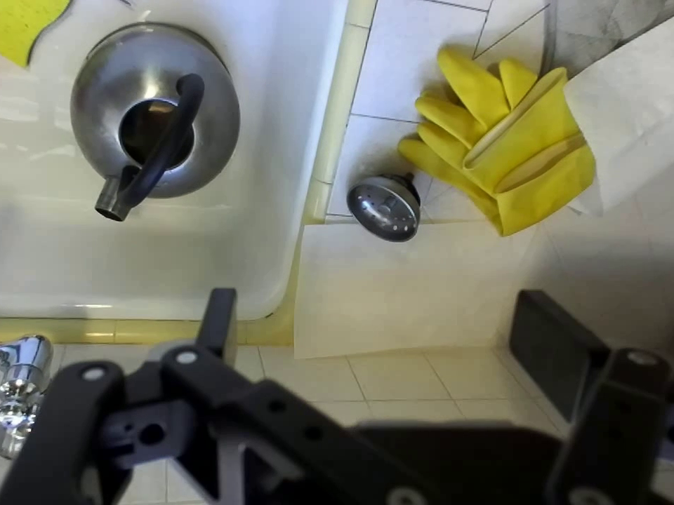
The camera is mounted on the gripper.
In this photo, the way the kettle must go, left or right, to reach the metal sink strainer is right.
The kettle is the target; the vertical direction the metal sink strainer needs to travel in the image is up.
